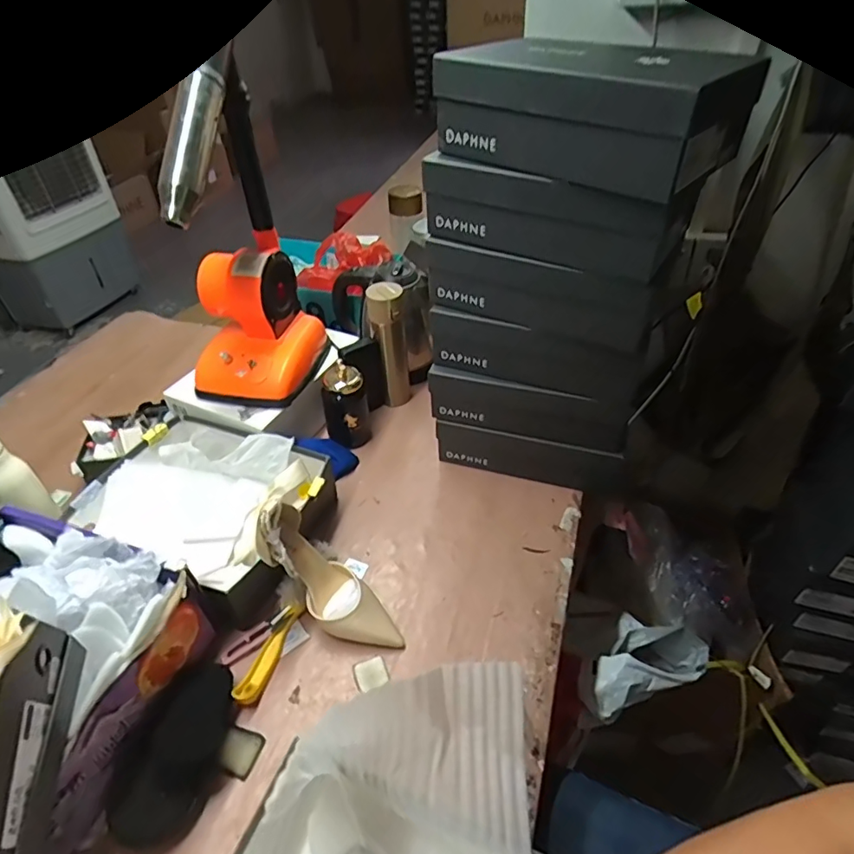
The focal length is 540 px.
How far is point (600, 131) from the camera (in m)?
0.522
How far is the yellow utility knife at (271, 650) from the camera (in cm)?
68.8
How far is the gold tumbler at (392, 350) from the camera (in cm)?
99.7
